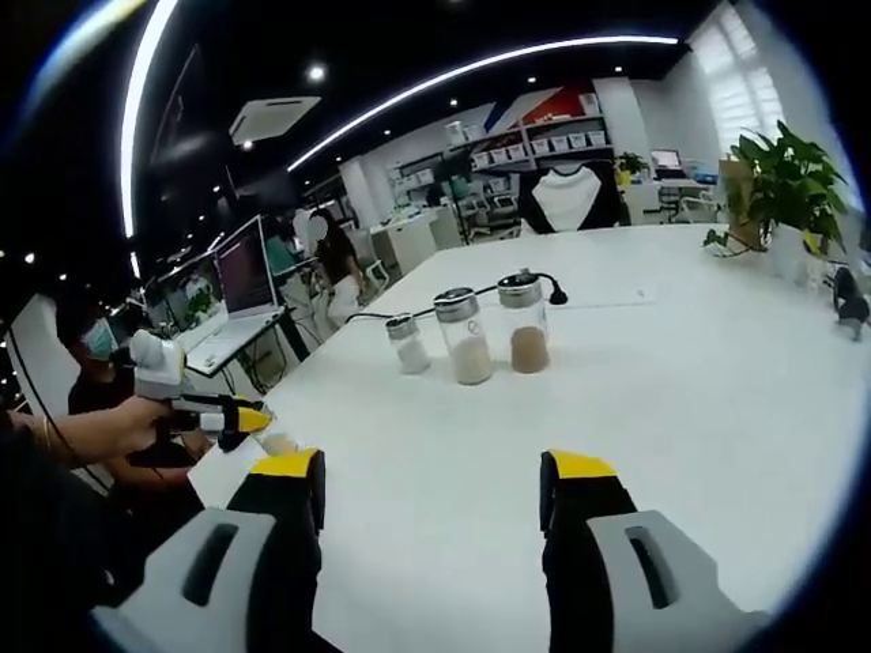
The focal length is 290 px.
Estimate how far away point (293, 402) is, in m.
0.48
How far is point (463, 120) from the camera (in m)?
4.25
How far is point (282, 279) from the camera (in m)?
1.80
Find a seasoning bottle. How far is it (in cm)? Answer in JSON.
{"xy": [457, 312], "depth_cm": 33.6}
